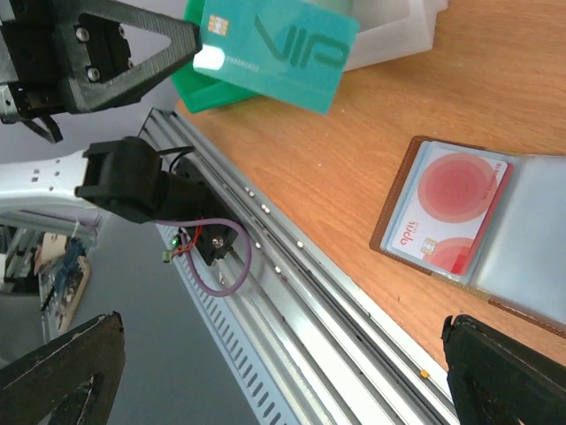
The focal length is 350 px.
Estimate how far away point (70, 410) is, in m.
0.079
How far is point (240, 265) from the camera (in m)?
0.410
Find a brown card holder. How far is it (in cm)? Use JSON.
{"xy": [527, 314], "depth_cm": 20.3}
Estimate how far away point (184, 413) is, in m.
0.406
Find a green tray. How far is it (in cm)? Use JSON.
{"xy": [201, 92], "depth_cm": 48.4}
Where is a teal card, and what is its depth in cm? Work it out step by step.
Pixel: (281, 49)
Edge pixels: (202, 20), (343, 67)
Apparent size = sqrt((343 - 202)^2 + (67 - 20)^2) = 149 px
Actual size: about 8.4 cm
Depth = focal length * actual size / apparent size = 350 * 8.4 / 149 = 19.7 cm
